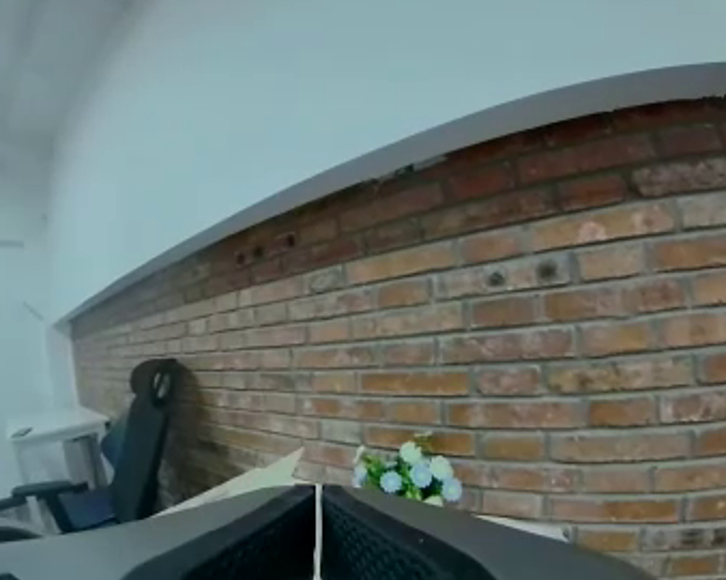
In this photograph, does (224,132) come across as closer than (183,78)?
Yes

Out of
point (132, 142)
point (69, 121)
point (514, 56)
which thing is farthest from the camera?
point (69, 121)

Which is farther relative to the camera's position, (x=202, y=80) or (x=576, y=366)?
(x=202, y=80)

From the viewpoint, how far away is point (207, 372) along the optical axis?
0.955m

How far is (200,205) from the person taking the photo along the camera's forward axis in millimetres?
755

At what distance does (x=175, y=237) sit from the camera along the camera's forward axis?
81.7cm

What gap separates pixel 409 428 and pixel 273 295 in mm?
463

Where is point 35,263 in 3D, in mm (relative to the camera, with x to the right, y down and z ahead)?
(-2622, -297, 1887)

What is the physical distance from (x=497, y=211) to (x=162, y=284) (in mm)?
1163

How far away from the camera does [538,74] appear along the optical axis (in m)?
0.391

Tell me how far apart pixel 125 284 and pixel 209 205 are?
77.4 centimetres

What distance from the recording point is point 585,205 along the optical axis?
18.91 inches

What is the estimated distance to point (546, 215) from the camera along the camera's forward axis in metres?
0.512

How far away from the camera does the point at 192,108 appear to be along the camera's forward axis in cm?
80.1

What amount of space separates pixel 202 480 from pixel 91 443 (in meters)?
1.689

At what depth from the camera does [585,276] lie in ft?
1.569

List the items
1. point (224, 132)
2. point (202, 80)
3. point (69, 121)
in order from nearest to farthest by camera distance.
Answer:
point (224, 132) < point (202, 80) < point (69, 121)

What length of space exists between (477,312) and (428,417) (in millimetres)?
222

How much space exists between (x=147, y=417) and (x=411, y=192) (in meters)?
1.044

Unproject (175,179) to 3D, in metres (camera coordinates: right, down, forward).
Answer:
(-0.531, -0.331, 0.829)

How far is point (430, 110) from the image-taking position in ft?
1.536

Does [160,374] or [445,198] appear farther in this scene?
[160,374]

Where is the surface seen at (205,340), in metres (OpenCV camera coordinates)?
(-0.512, 0.158, 0.966)
